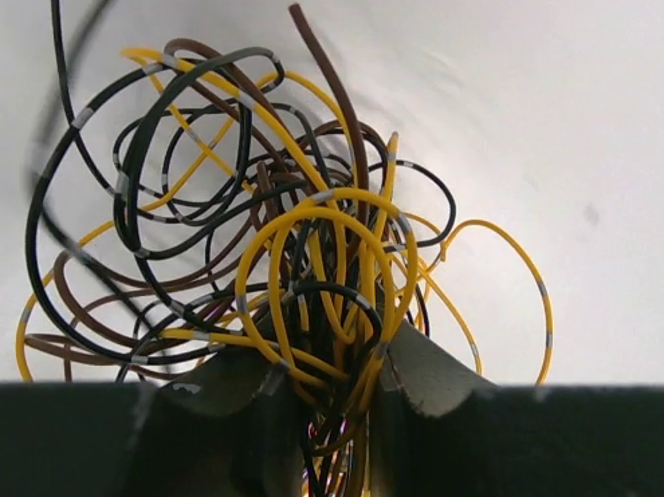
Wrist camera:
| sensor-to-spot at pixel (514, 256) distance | 20.4 cm |
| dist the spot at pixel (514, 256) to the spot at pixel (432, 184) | 4.9 cm |
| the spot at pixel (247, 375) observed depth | 8.2 cm |
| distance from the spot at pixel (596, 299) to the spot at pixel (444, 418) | 20.9 cm |
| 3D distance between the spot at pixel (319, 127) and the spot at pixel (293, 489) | 10.6 cm |
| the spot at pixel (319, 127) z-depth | 16.3 cm |
